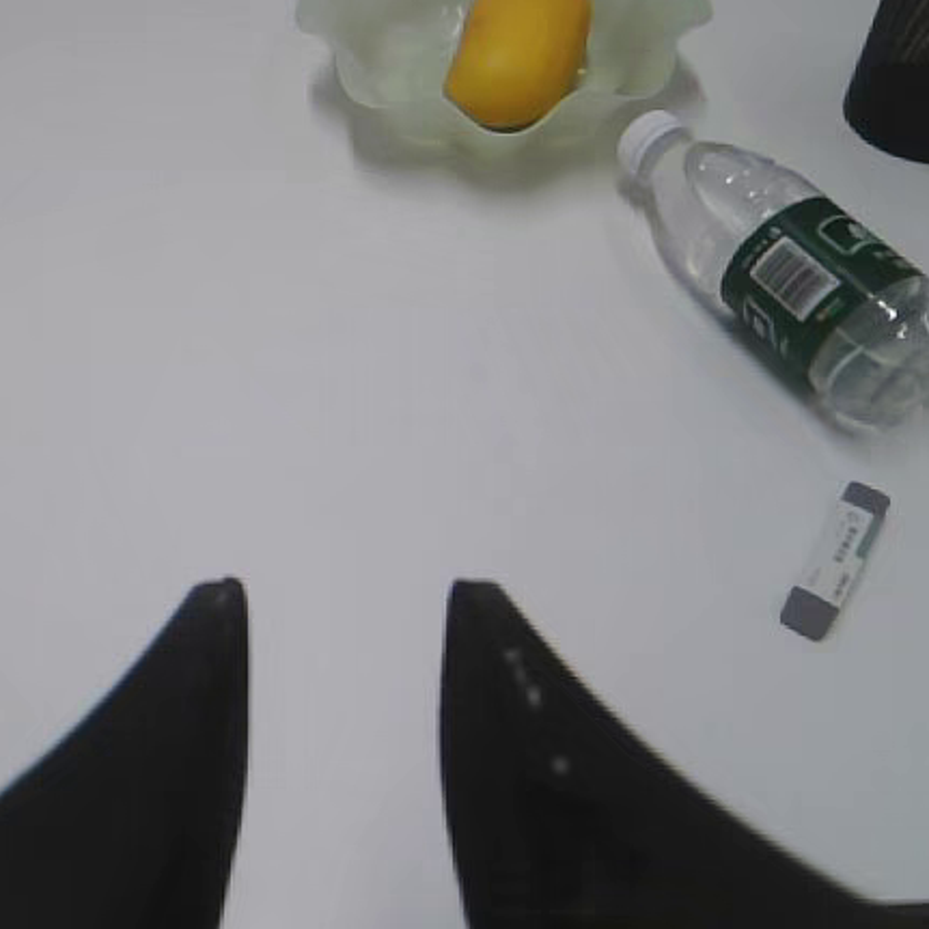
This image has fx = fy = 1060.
end effector approach offset of the bottle at (761, 248) ... 32 cm
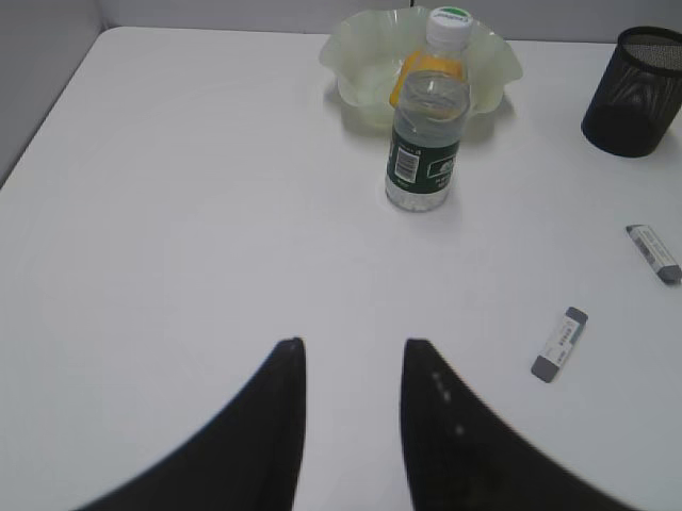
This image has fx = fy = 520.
end effector approach offset of the bottle at (432, 106) ... 31 cm
